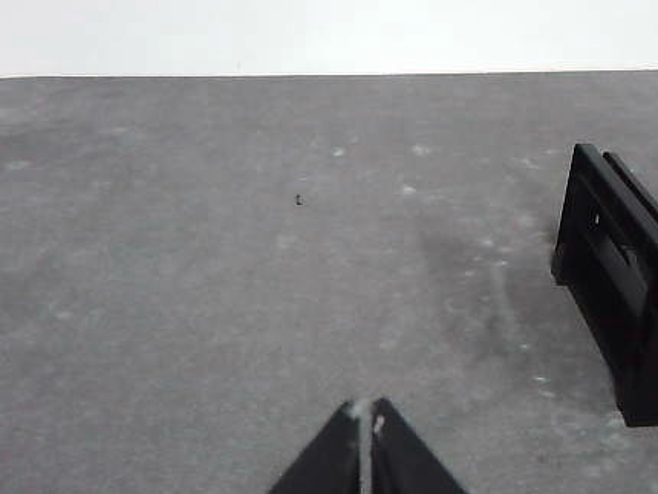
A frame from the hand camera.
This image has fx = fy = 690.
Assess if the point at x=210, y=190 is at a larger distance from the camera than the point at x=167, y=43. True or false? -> false
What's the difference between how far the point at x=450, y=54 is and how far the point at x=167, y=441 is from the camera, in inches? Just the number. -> 17.0
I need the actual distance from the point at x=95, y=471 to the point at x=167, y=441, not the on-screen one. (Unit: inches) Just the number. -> 1.1
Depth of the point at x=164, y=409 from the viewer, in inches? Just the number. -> 12.1
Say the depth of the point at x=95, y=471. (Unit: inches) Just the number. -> 10.9
